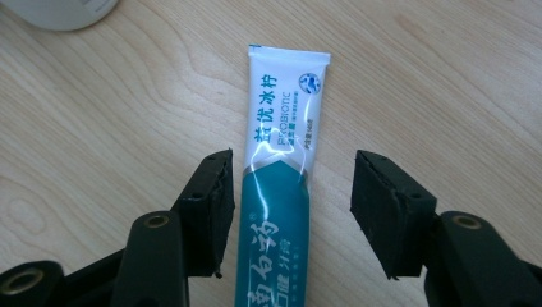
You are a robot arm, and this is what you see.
What's the camera depth reading for the toothpaste tube?
Answer: 13.6cm
